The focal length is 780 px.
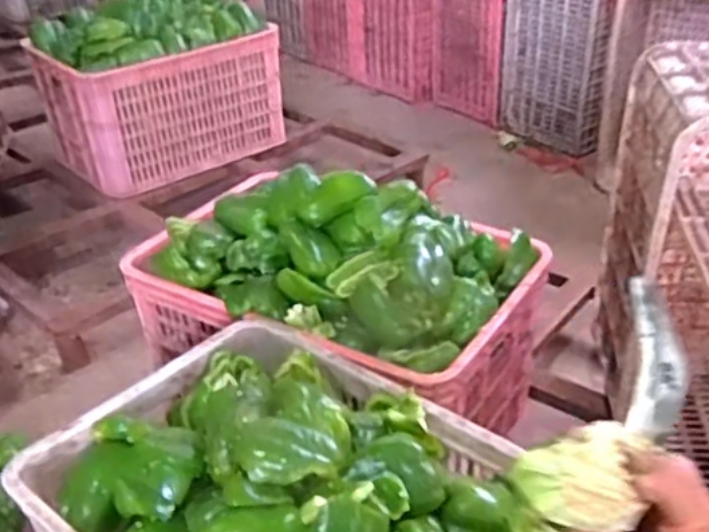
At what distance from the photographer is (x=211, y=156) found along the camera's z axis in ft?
6.425

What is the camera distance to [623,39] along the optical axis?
67.73 inches

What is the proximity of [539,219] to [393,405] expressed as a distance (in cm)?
112.4

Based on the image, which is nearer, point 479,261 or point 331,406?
point 331,406

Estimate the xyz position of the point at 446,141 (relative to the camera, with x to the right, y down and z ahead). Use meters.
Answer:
(0.254, -0.321, 2.169)

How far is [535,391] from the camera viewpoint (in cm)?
127.3

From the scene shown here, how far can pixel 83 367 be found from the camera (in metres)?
1.534

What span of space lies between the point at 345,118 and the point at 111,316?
102.9 cm

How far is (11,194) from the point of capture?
218.4 cm

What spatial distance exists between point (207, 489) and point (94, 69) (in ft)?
4.422

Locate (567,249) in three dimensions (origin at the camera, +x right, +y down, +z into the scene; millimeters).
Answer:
(445, -25, 1624)

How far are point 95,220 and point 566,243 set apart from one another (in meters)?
1.096

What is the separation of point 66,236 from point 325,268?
1135mm

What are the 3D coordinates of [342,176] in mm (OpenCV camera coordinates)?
(-13, -109, 1043)

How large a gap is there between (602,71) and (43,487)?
1.536 metres

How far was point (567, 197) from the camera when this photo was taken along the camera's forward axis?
6.183 ft

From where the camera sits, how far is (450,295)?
0.932 meters

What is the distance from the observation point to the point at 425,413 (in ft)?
2.625

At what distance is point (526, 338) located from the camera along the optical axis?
109.1 centimetres
